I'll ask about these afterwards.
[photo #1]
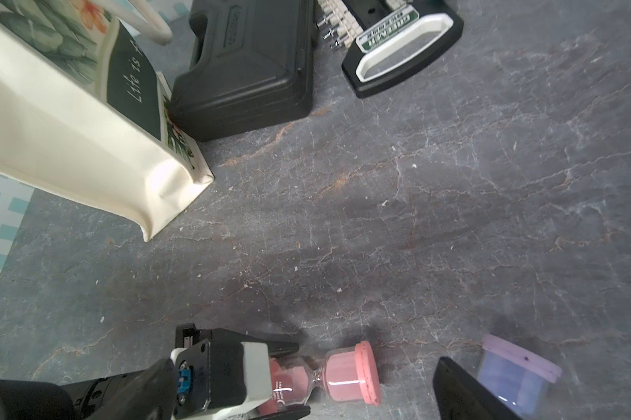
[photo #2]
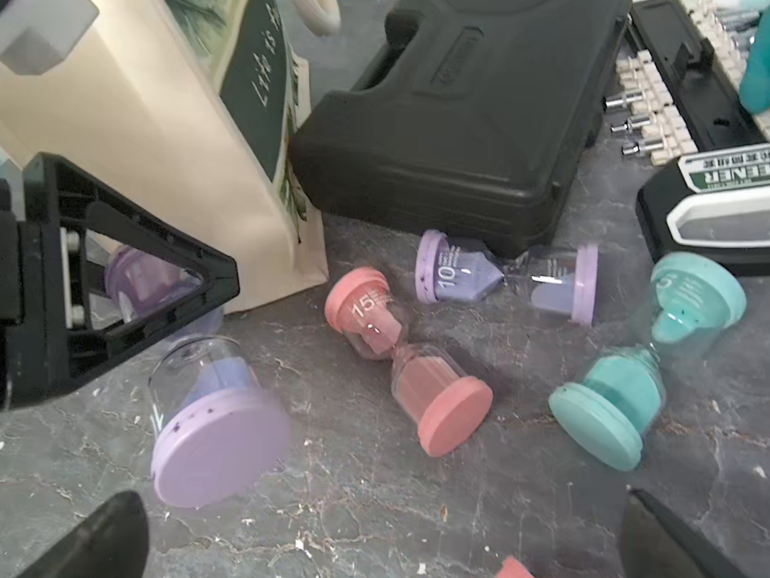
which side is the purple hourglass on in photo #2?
left
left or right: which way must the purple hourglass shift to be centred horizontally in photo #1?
left
